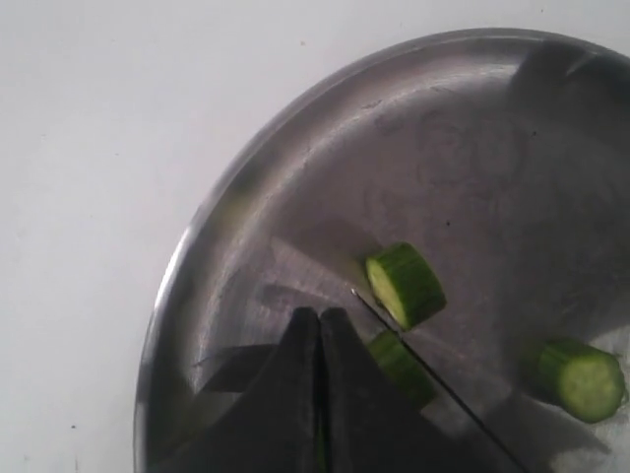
Point (168, 365) — depth, in millimetres? Just the number.
162
Looking at this photo, what's the depth of the cut vegetable at (404, 284), in millimetres? Just the number.
159
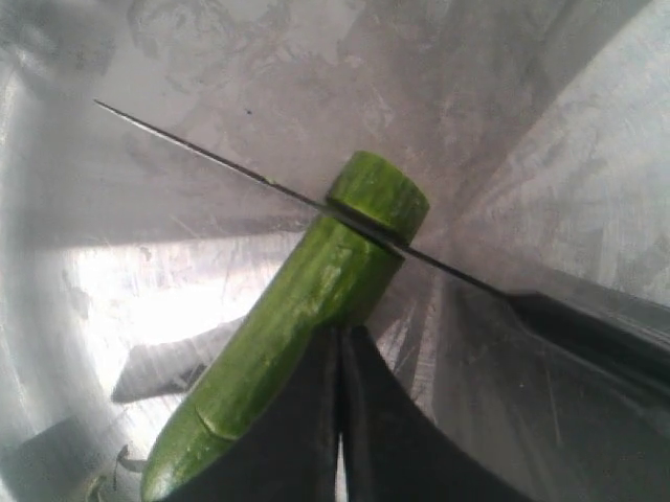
The vegetable at (315, 283) — depth, in millimetres? Just the number.
119
Looking at this photo, what's the depth of point (191, 186), in millimetres? Just the number.
147
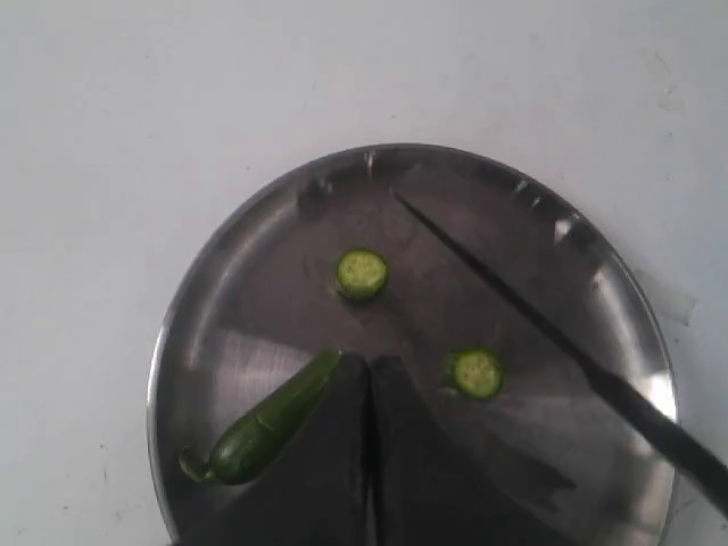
The knife at (549, 329) — depth, in millimetres? Just the number.
313
Looking at this photo, what's the depth of the vegetable at (261, 425), in millimetres? Just the number.
247
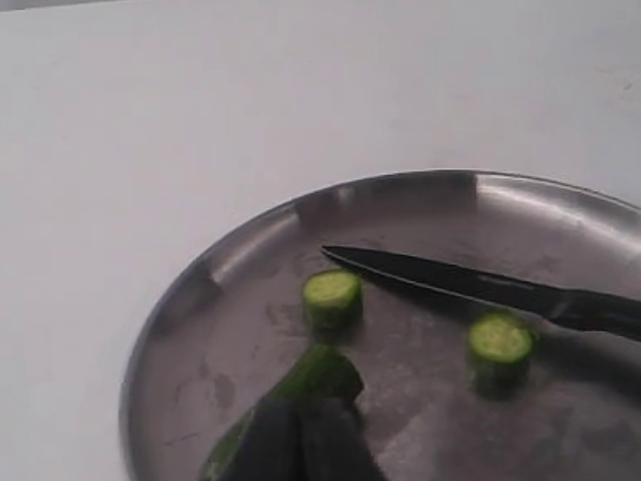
The vegetable at (317, 373) — depth, in millimetres? Just the number.
306
Looking at this photo, what's the depth of point (0, 480), in millimetres? Just the number.
300
